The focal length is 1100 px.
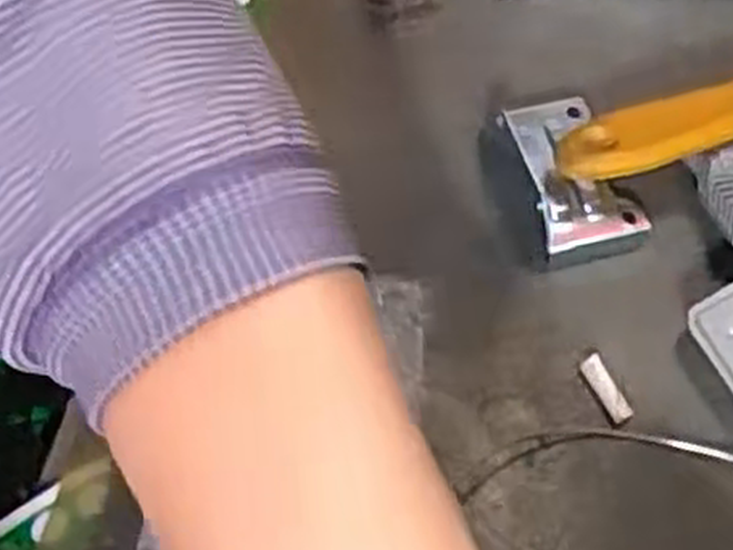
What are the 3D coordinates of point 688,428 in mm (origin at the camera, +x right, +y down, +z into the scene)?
(94, 45, 314)

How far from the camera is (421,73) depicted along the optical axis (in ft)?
1.28

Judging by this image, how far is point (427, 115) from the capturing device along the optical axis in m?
0.38

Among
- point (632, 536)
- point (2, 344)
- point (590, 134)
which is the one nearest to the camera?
point (2, 344)

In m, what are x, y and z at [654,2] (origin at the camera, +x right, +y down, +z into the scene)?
(0.108, -0.102, 0.406)

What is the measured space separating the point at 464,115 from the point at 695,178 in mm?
81

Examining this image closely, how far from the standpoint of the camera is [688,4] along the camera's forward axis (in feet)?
1.34

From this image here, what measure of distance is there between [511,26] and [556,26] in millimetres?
17

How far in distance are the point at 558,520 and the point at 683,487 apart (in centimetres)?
3.8

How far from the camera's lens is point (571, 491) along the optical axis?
305 mm

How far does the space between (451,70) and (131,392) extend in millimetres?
210

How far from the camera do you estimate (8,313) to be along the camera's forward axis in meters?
0.23

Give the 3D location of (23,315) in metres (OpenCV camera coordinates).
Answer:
(-0.071, 0.008, 0.233)

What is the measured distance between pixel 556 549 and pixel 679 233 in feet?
0.39

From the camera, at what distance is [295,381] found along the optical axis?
8.27 inches

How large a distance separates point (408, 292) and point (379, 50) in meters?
0.12

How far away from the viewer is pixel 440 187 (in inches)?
14.25

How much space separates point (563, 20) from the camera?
400 millimetres

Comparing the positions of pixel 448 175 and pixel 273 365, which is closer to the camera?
pixel 273 365

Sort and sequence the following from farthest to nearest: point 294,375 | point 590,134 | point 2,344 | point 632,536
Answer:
point 590,134
point 632,536
point 2,344
point 294,375

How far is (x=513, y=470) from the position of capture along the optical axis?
0.31 meters

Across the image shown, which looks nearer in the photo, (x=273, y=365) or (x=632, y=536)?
(x=273, y=365)

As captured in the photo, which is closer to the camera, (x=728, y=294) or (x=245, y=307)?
(x=245, y=307)
